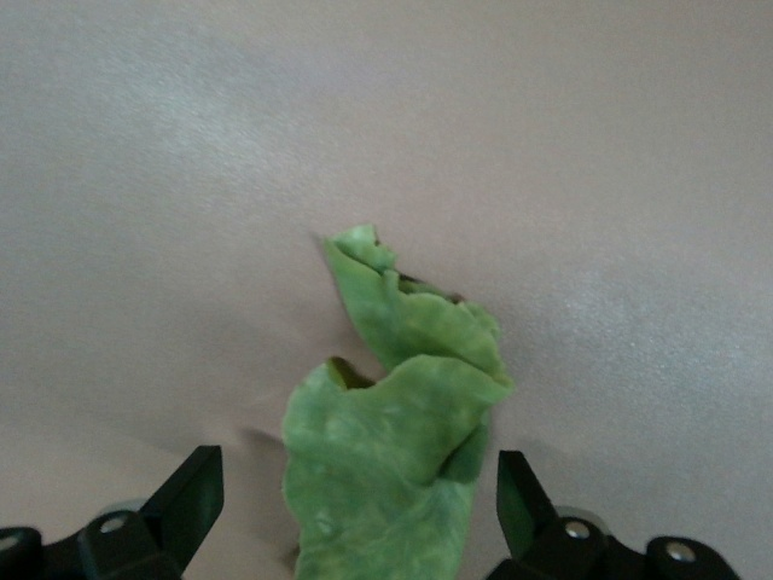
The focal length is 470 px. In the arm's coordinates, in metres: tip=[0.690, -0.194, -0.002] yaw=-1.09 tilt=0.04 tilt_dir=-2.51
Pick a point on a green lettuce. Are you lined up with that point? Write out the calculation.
Green lettuce: at (384, 453)
Going straight down, the gripper lands at: (360, 472)
Offset right in the image ≈ 0.008 m
Offset up in the image ≈ 0.011 m
Image right, in the arm's axes = (cos(yaw), sin(yaw)) = (cos(-1.09), sin(-1.09)) = (0.462, -0.887)
Image up, in the arm's axes = (-sin(yaw), cos(yaw)) = (0.887, 0.462)
Move = offset right × image right + offset up × image up = 0.008 × (0.462, -0.887) + 0.011 × (0.887, 0.462) = (0.013, -0.002) m
Goal = tip + move = (0.690, -0.194) + (0.013, -0.002) = (0.703, -0.196) m
Length of the move = √(0.013² + (-0.002)²) = 0.013 m
Lined up (within 0.02 m)? 0.013 < 0.02, so yes
